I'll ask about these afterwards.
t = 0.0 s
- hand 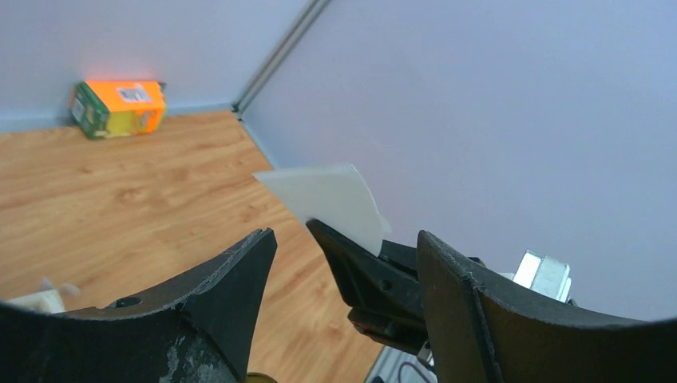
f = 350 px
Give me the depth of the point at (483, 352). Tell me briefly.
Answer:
The point at (483, 352) sits about 78 millimetres away.
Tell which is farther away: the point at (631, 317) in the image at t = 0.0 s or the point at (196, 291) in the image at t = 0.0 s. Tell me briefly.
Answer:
The point at (631, 317) in the image at t = 0.0 s, it's more distant.
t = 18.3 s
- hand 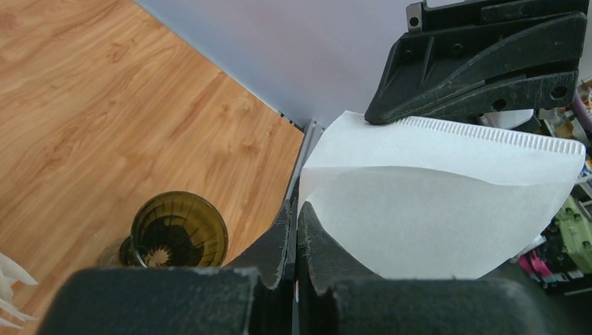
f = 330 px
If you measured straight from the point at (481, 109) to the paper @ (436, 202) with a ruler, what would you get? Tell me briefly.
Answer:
Best guess: 81 millimetres.
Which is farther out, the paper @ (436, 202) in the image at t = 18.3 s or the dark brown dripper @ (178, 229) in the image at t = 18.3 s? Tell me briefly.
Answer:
the dark brown dripper
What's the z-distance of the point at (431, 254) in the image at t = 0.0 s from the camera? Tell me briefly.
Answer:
Around 122 millimetres.
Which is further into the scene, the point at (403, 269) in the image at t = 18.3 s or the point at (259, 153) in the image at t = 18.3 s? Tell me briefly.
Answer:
The point at (259, 153) in the image at t = 18.3 s, it's more distant.
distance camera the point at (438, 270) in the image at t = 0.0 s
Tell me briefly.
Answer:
About 113 millimetres from the camera.
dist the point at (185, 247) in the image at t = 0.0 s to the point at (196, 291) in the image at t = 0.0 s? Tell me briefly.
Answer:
Close to 590 millimetres.
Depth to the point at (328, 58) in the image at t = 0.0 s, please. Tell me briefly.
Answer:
Somewhere near 815 millimetres.
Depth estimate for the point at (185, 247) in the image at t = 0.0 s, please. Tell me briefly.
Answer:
Approximately 610 millimetres.
